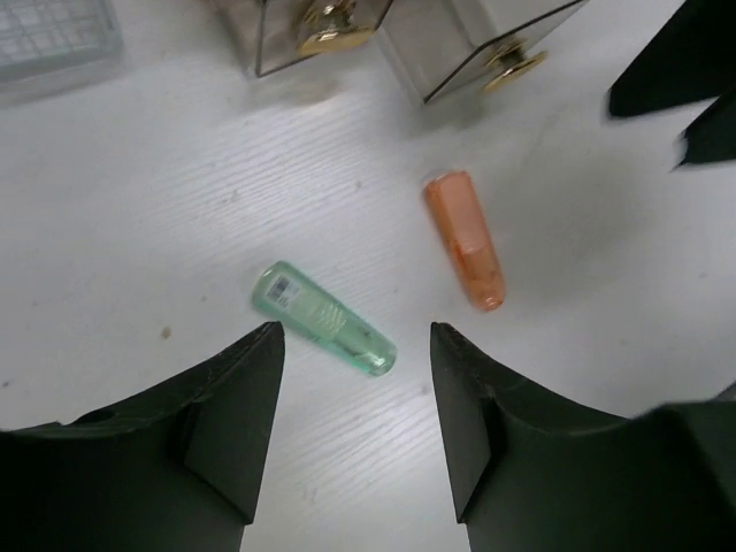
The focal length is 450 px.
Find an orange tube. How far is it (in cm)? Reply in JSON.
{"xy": [451, 196], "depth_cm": 26.0}
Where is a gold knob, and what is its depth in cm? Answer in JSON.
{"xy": [330, 29], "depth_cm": 20.8}
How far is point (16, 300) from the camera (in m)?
0.207
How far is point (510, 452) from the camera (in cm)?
6.6
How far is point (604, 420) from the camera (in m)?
0.067
